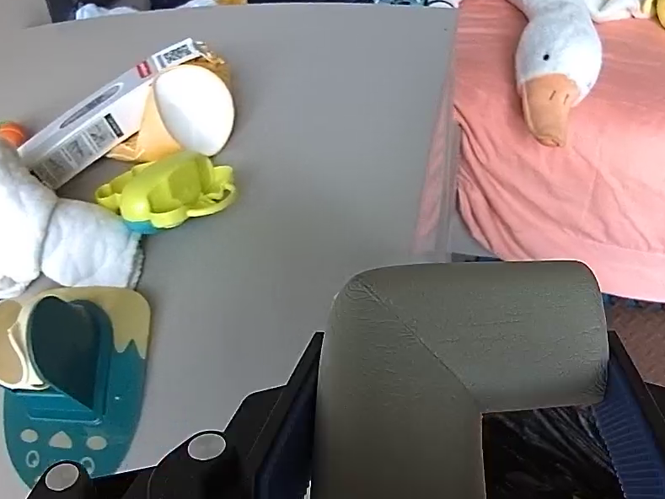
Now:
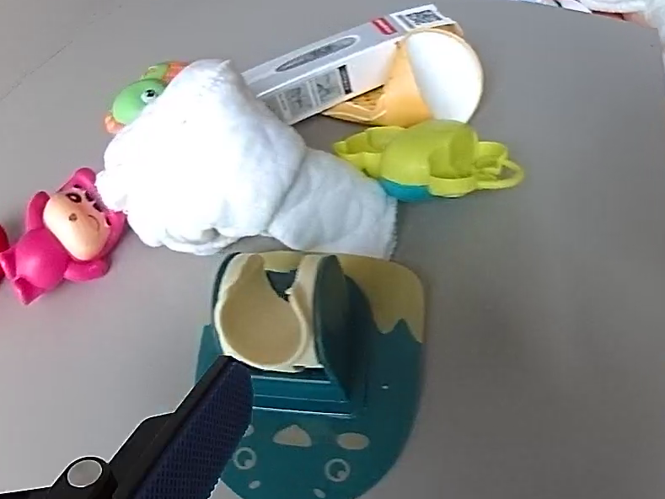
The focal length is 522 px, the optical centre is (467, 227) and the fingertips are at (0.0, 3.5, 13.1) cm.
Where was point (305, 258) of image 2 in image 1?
[26, 302]
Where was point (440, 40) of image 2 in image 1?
[188, 75]
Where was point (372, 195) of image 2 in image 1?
[115, 234]
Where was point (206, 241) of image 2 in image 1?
[5, 287]
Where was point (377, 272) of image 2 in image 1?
[120, 300]
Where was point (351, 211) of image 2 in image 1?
[96, 251]
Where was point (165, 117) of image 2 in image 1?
out of view
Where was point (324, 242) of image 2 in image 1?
[82, 278]
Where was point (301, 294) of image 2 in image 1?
[17, 332]
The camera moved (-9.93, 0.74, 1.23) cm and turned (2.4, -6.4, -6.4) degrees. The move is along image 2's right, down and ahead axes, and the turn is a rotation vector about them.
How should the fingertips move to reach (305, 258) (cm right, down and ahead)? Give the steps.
Same point in image 1: (26, 302)
Lens distortion: too large to triangulate
Depth ≈ 13.9 cm
Right of the camera ≈ -4.5 cm
Down from the camera ≈ 0.9 cm
Offset = (right, down, depth) - fingertips = (-4.5, 0.9, 13.9) - (0.0, 3.5, 13.1) = (-4.5, -2.6, 0.8) cm
Between the fingers? no
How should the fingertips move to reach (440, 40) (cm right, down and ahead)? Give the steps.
Same point in image 1: (188, 75)
Lens distortion: too large to triangulate
Depth ≈ 24.7 cm
Right of the camera ≈ -1.4 cm
Down from the camera ≈ -9.2 cm
Offset = (right, down, depth) - fingertips = (-1.4, -9.2, 24.7) - (0.0, 3.5, 13.1) = (-1.4, -12.7, 11.6) cm
Between the fingers? no
